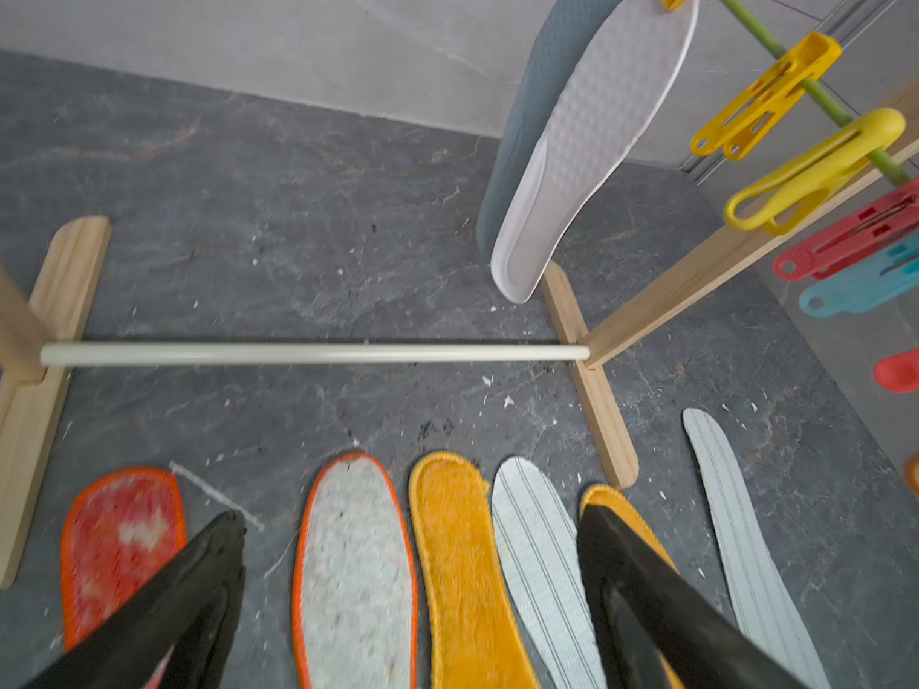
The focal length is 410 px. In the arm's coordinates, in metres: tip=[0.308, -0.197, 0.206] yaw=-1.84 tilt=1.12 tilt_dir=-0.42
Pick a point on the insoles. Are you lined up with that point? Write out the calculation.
Insoles: pixel (357, 566)
Going straight down, the gripper lands at: (317, 592)
Gap right in the image: about 0.023 m
Gap up in the image: about 0.014 m
Image right, in the arm's axes = (cos(yaw), sin(yaw)) = (cos(-1.84), sin(-1.84)) = (-0.266, -0.964)
Image up, in the arm's axes = (-sin(yaw), cos(yaw)) = (0.964, -0.266)
Move = gap right * image right + gap up * image up = 0.023 * (-0.266, -0.964) + 0.014 * (0.964, -0.266) = (0.007, -0.026) m
Goal = tip + move = (0.308, -0.197) + (0.007, -0.026) = (0.315, -0.223) m
Length of the move = sqrt(0.007^2 + (-0.026)^2) = 0.027 m
Lined up (within 0.02 m)? 0.027 >= 0.02, so no
